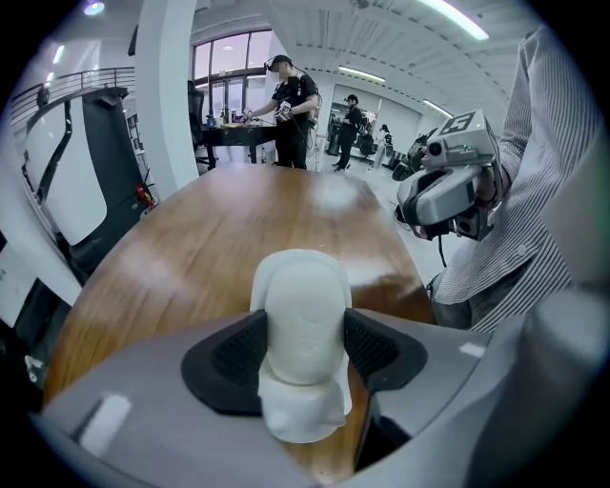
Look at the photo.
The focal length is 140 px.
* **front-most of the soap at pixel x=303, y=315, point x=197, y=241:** soap at pixel x=303, y=315
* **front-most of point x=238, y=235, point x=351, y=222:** point x=238, y=235
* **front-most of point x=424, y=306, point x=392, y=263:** point x=424, y=306
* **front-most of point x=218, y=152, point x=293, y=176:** point x=293, y=176
